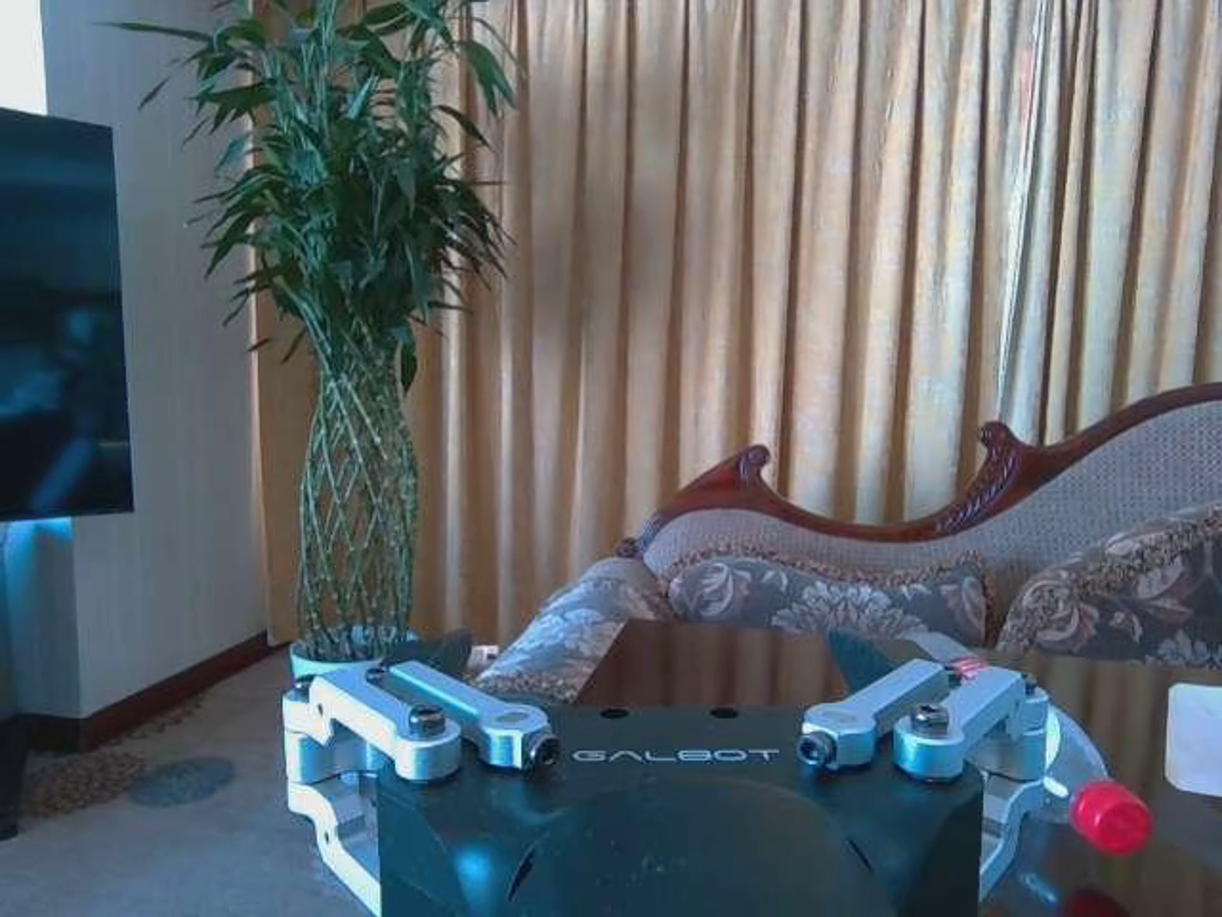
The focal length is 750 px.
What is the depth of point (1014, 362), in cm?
221.3
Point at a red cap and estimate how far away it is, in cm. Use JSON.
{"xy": [1110, 816], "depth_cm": 37.1}
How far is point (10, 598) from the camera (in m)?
2.060
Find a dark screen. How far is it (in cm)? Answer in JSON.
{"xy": [56, 314], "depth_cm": 175.1}
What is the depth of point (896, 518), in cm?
234.6
